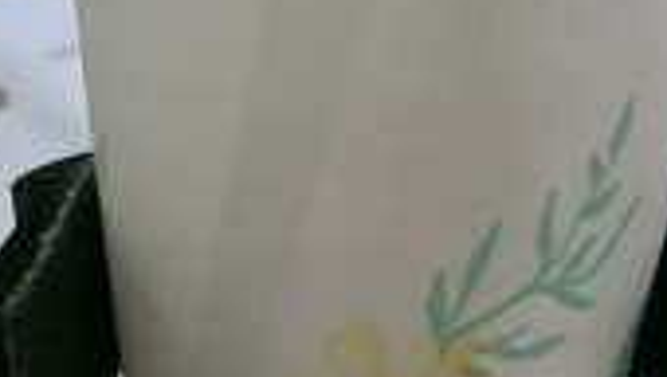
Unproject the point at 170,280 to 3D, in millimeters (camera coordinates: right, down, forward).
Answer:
(-15, 9, 78)

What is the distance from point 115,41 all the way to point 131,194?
14 mm

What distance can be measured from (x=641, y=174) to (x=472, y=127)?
1.9cm

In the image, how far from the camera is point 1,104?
41.3 centimetres

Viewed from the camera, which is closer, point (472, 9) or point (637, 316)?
point (472, 9)

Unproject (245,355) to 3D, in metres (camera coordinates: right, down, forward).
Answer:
(-0.008, 0.015, 0.077)

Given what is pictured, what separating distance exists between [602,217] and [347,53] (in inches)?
1.08

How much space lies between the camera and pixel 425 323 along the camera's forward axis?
0.239ft

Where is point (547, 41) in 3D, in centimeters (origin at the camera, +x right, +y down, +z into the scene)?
(1.6, -1.1, 6.6)

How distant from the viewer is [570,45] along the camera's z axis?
67mm

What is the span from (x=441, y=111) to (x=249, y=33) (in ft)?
0.052

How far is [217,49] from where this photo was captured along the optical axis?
0.068m

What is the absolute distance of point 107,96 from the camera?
0.079 meters

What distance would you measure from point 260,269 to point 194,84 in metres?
0.016

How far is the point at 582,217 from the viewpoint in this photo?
73mm

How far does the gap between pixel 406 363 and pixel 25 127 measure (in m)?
0.354

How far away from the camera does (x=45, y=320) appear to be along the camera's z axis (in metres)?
0.075

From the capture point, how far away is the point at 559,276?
7.5cm

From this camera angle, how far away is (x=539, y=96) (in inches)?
2.66
